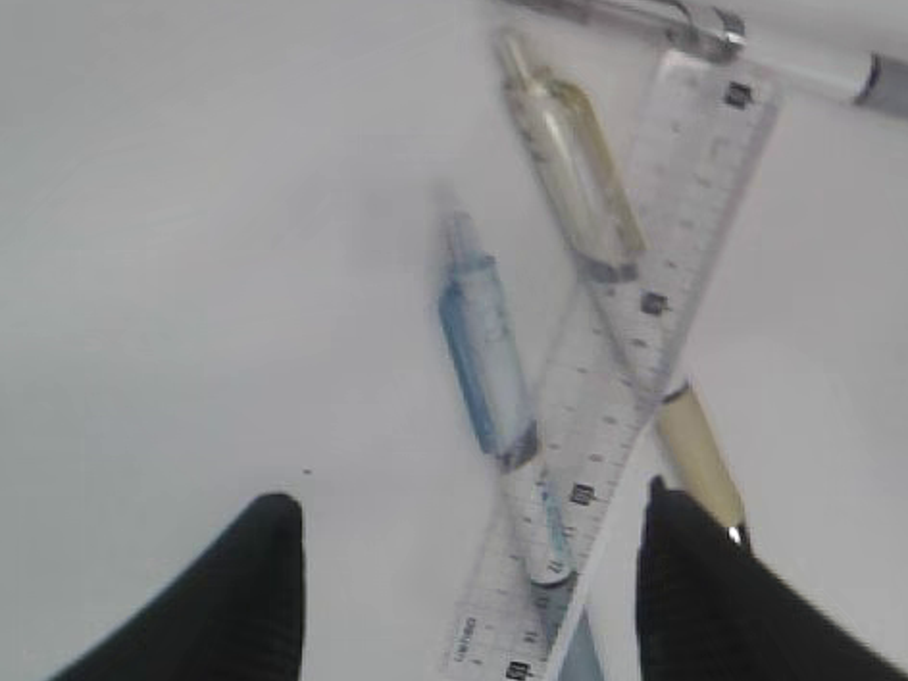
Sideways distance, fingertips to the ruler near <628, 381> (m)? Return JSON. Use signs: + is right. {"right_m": 0.039}
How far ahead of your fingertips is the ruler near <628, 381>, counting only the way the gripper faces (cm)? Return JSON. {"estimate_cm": 10.8}
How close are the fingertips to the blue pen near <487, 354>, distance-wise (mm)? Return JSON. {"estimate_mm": 107}
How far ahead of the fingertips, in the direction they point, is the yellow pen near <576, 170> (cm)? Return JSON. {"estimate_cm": 10.7}
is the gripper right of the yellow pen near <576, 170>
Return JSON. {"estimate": false}
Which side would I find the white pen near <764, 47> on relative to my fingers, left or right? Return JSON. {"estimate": "right"}
